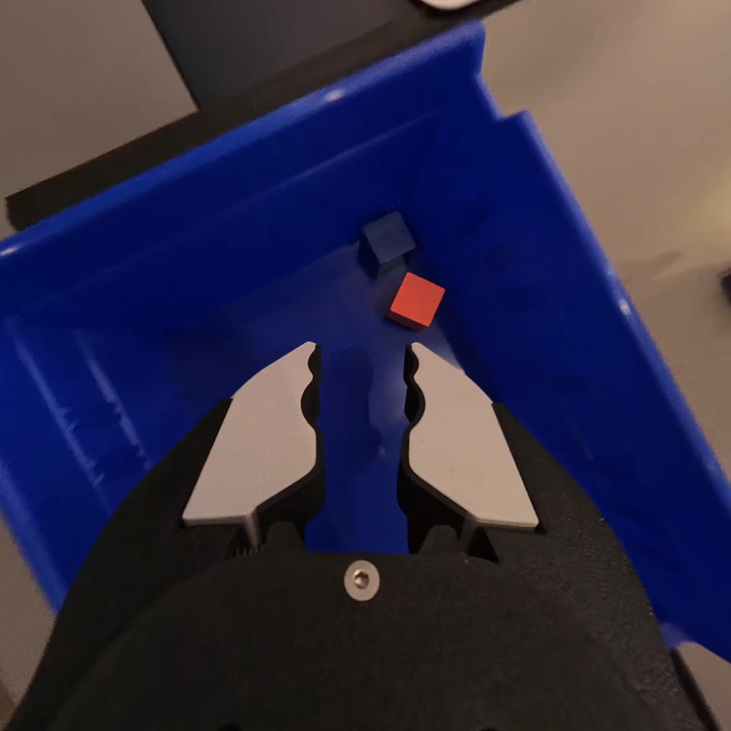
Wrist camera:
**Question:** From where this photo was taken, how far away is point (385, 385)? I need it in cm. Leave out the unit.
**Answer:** 20

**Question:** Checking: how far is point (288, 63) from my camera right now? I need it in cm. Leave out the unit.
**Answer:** 21

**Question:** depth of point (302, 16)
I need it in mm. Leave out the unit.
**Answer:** 206

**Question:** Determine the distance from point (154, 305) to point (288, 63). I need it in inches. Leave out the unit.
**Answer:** 7

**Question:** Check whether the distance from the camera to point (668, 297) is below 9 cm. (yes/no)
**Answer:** No

